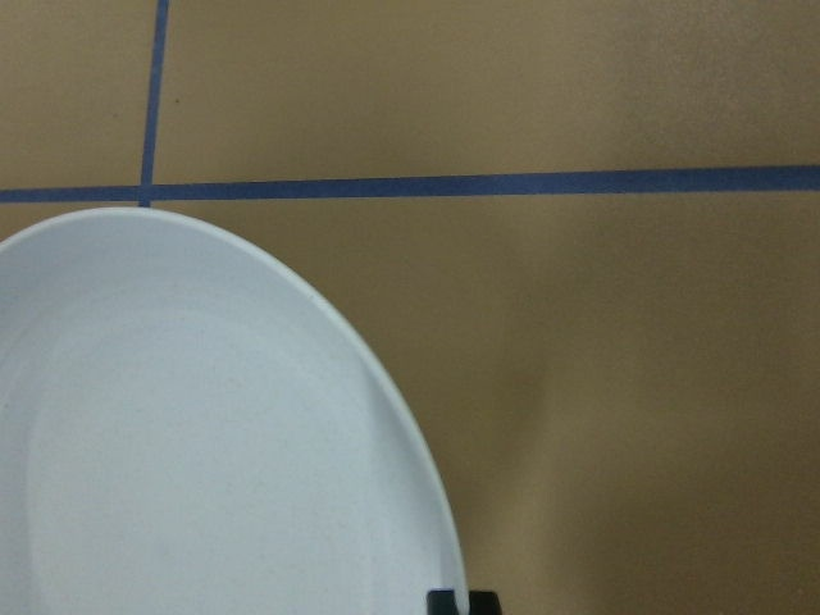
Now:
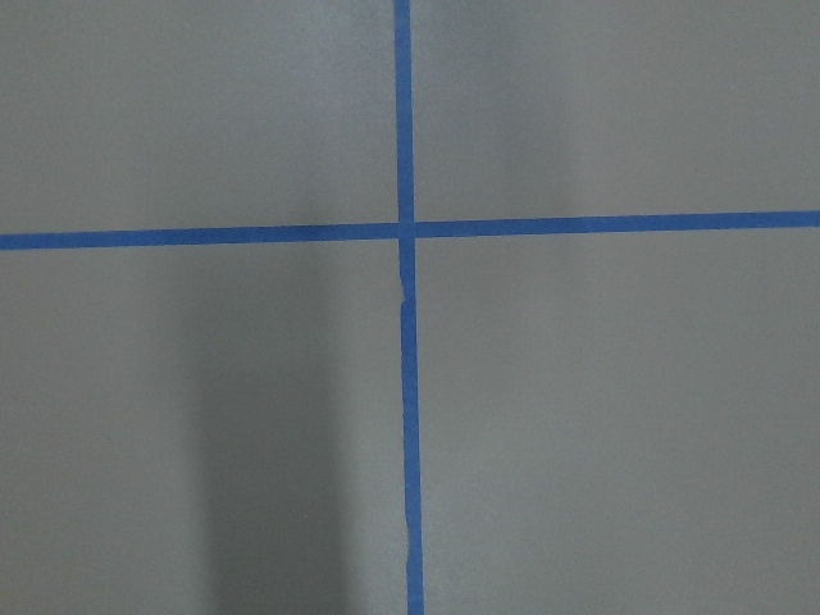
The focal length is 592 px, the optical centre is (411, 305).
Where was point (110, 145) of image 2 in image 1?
[481, 66]
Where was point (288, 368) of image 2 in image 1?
[711, 383]
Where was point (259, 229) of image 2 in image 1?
[681, 174]
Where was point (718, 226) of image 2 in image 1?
out of view
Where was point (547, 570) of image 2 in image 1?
out of view
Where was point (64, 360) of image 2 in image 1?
[403, 335]
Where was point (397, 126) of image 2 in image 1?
out of view
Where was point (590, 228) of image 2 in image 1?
out of view
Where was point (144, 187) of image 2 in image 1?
[519, 119]
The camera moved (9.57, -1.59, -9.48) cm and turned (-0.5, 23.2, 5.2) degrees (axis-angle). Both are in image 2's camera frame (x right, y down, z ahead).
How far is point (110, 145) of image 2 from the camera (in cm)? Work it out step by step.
Same point in image 1: (481, 66)
Lens distortion: small
Corrected for the turn = (481, 66) rotated by (0.5, -23.2, -5.2) degrees = (212, 55)
Shift in x = 212 - 110 = 102 px
Pixels from centre = 212 - 411 = -199 px
Depth = (focal length * move right - pixels from centre * move ahead) / shift = (592 * 9.57 - (-199) * (-9.48)) / 102 = (5665.44 - 1886.52) / 102 = 3778.92 / 102 = 37.0 cm
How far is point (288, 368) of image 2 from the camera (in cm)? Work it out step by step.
Same point in image 1: (711, 383)
Lens distortion: small
Corrected for the turn = (711, 383) rotated by (0.5, -23.2, -5.2) degrees = (454, 355)
Shift in x = 454 - 288 = 166 px
Pixels from centre = 454 - 411 = 43 px
Depth = (focal length * move right - pixels from centre * move ahead) / shift = (592 * 9.57 - 43 * (-9.48)) / 166 = (5665.44 - (-407.64)) / 166 = 6073.08 / 166 = 36.6 cm
